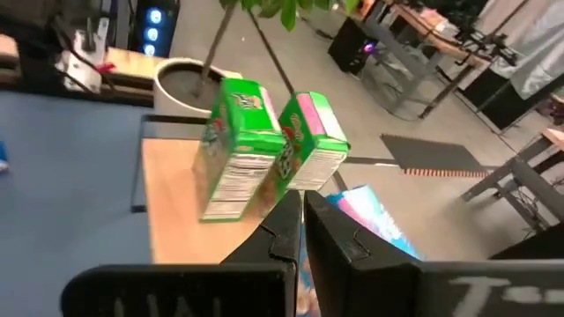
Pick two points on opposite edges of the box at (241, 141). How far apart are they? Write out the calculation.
Real size ≈ 13.2 cm
Edges: (213, 219), (262, 87)
Apparent size = √((262 - 213)² + (219 - 87)²) = 141 px
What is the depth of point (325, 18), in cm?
444.9
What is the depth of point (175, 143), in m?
0.331
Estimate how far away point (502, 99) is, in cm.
408.1
